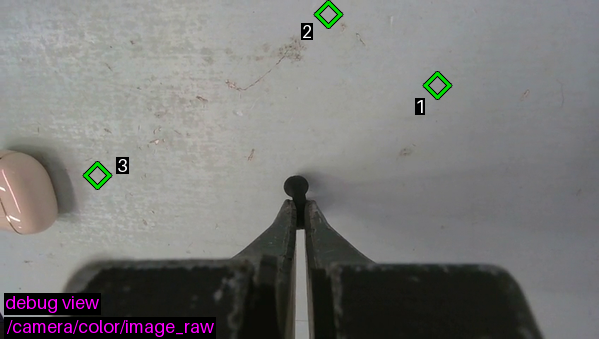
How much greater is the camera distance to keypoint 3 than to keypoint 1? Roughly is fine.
52 millimetres
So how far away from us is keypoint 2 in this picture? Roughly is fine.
128 millimetres
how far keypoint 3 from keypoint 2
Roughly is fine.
162 millimetres
